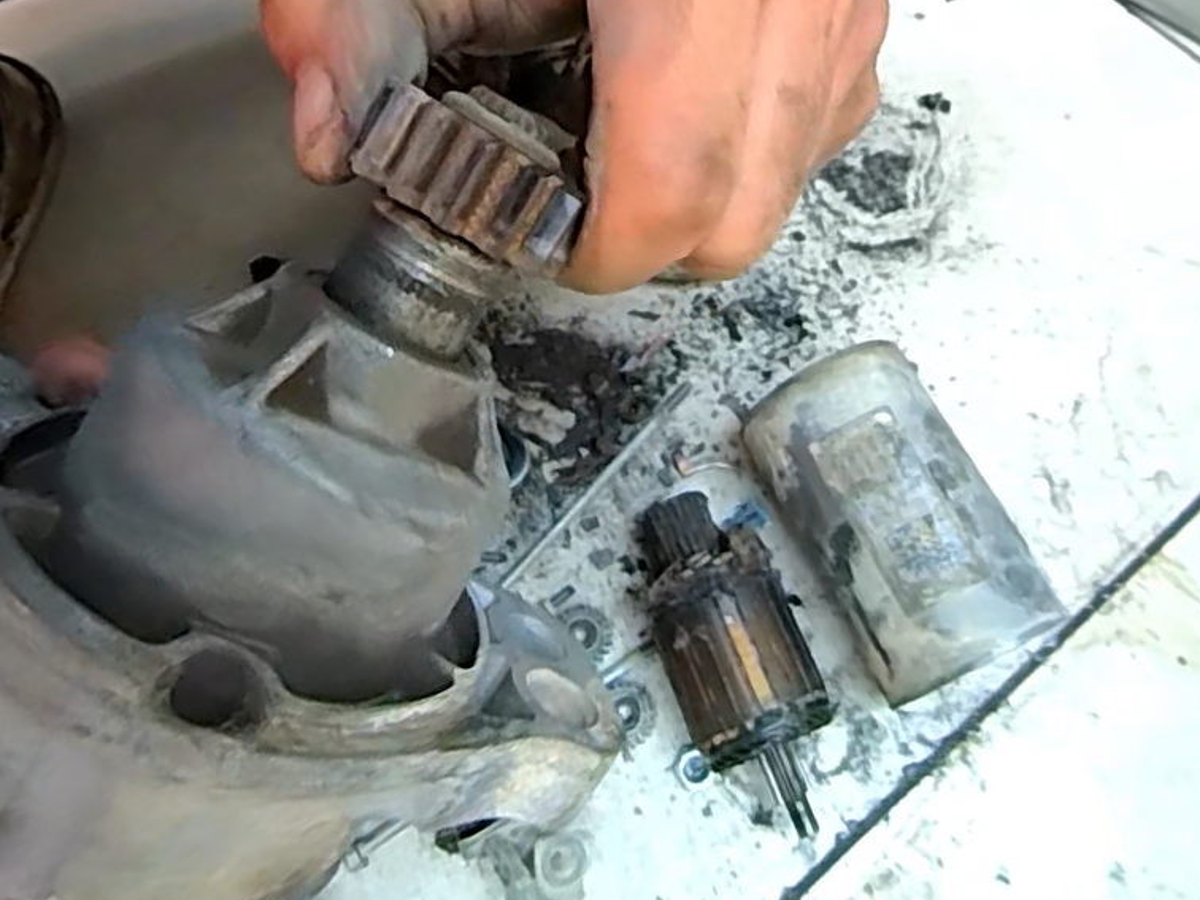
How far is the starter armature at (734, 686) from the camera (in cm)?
29.3
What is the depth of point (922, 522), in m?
0.276
